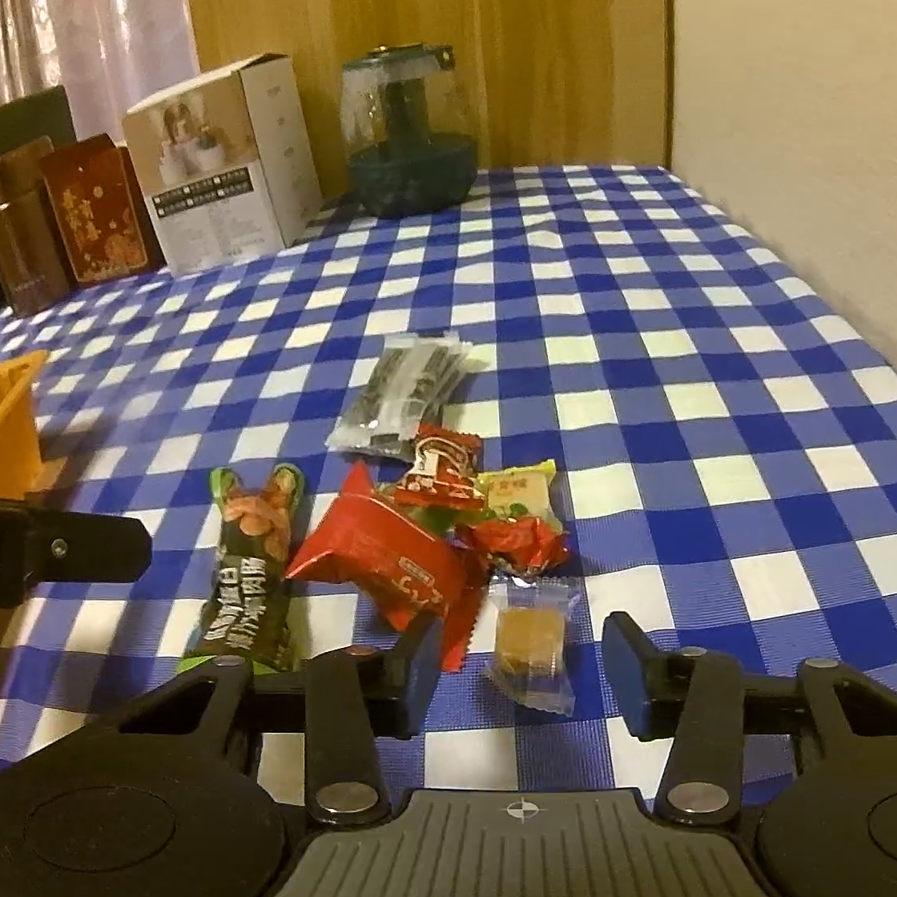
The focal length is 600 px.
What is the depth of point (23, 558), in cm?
10.1
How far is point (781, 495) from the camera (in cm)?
23.3
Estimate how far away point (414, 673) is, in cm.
9.9
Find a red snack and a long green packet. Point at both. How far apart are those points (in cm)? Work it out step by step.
Red snack: at (364, 543), depth ≈ 17.9 cm
Long green packet: at (244, 615), depth ≈ 18.8 cm
Difference in the image plane ≈ 5.5 cm
Depth difference = 18.8 - 17.9 = 0.9 cm
Straight-line distance = √(difference in the image plane² + depth difference²) = √(5.5² + 0.9²) = 5.6 cm
